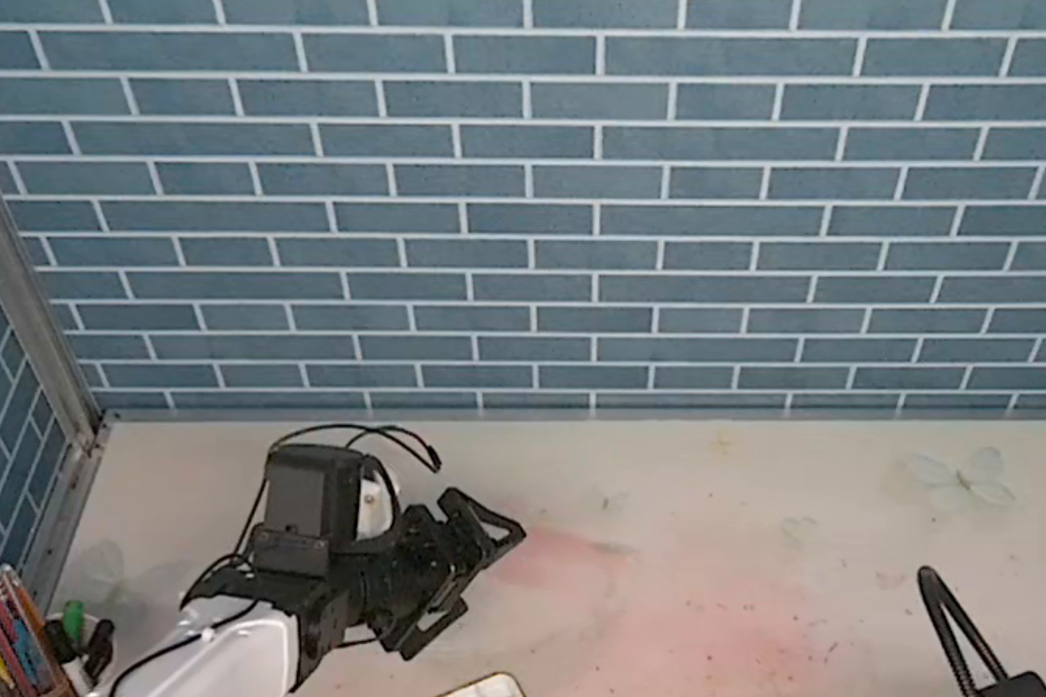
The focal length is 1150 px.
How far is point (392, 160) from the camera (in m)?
1.028
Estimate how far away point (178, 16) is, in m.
0.932
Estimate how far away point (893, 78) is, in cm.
97.2
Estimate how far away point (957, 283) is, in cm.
113.8
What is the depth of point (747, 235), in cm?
109.5
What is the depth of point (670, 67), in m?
0.967
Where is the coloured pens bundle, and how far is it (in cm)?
(39, 658), 89.5 cm
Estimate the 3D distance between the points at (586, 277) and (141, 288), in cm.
44.3
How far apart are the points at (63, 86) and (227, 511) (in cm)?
41.2
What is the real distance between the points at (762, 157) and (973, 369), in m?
0.366
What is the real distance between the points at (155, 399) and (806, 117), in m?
0.743
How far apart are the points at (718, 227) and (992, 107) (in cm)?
25.6
